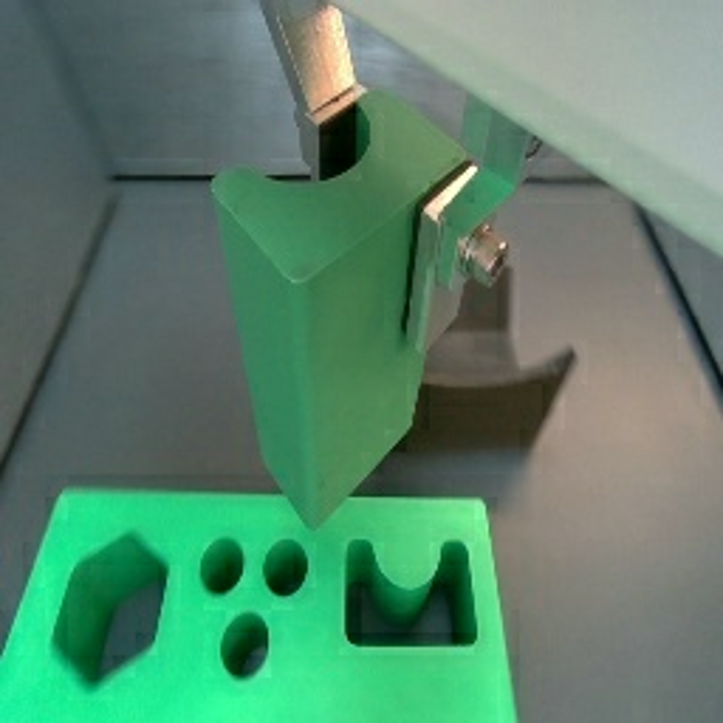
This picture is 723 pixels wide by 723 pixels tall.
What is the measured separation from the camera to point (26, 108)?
1.203 feet

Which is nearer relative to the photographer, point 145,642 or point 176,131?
point 145,642

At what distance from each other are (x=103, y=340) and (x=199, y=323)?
0.246ft

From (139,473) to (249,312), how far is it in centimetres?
21.3

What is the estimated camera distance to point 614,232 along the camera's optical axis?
1.394 feet

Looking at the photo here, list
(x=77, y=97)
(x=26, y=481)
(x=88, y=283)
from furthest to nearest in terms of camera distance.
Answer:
(x=77, y=97) → (x=88, y=283) → (x=26, y=481)

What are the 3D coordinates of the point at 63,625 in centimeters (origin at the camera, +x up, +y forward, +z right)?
(-9.3, 20.8, -13.8)

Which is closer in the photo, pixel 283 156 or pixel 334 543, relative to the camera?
pixel 334 543

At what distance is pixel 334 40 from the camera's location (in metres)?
0.125

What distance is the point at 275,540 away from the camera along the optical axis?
225 millimetres

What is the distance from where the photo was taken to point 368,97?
0.131 metres

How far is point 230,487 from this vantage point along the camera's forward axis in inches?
11.48

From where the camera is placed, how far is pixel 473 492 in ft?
0.965

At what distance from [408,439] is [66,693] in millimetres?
207

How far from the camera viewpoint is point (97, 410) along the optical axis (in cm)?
31.8

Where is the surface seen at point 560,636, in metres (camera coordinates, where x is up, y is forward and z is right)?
(-0.117, 0.252, 0.119)

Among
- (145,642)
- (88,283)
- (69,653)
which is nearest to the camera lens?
(69,653)

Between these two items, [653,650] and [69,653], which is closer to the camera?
[69,653]

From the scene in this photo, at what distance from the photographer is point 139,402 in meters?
0.322

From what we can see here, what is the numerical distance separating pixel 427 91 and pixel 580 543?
34.3 centimetres

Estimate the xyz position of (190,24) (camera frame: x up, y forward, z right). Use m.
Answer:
(0.243, 0.415, -0.154)

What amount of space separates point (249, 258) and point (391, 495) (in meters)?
0.206

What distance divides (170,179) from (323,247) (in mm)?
414
